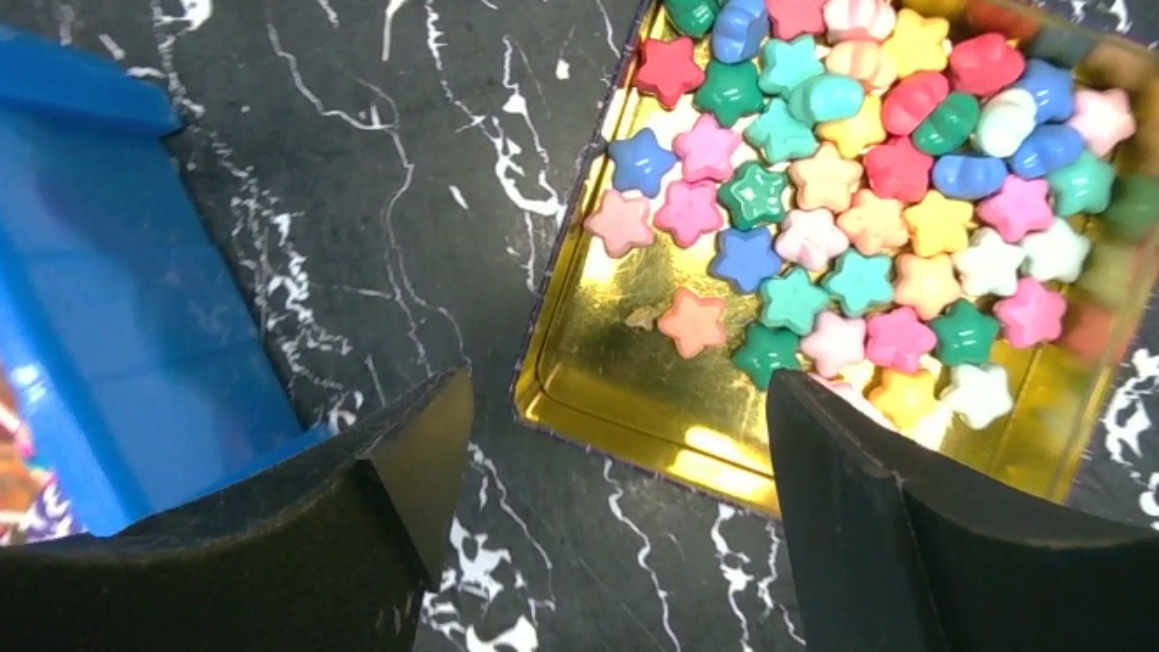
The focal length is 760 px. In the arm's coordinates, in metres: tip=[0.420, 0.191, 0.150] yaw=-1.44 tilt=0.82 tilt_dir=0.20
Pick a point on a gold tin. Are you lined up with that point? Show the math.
Gold tin: at (619, 371)
Going straight down, the gripper lands at: (643, 324)
Error right in the picture: about -0.008 m
Error up in the picture: about -0.017 m
Picture right, in the arm's axes = (cos(yaw), sin(yaw)) = (cos(-1.44), sin(-1.44)) = (0.130, -0.991)
Picture up, in the arm's axes = (-sin(yaw), cos(yaw)) = (0.991, 0.130)
Move = error right * picture right + error up * picture up = -0.008 * (0.130, -0.991) + (-0.017) * (0.991, 0.130) = (-0.018, 0.006) m
Goal = tip + move = (0.420, 0.191) + (-0.018, 0.006) = (0.402, 0.197) m
Distance to move = sqrt((-0.018)^2 + 0.006^2) = 0.019 m
Lined up (within 0.02 m)? 0.019 < 0.02, so yes
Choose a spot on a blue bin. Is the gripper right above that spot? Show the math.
Blue bin: at (77, 266)
Going straight down, the gripper lands at: (643, 324)
Error right in the picture: about -0.147 m
Error up in the picture: about 0.023 m
Picture right, in the arm's axes = (cos(yaw), sin(yaw)) = (cos(-1.44), sin(-1.44)) = (0.130, -0.991)
Picture up, in the arm's axes = (-sin(yaw), cos(yaw)) = (0.991, 0.130)
Move = error right * picture right + error up * picture up = -0.147 * (0.130, -0.991) + 0.023 * (0.991, 0.130) = (0.004, 0.149) m
Goal = tip + move = (0.420, 0.191) + (0.004, 0.149) = (0.424, 0.340) m
Distance to move = sqrt(0.004^2 + 0.149^2) = 0.149 m
Lined up (within 0.02 m)? 0.149 >= 0.02, so no
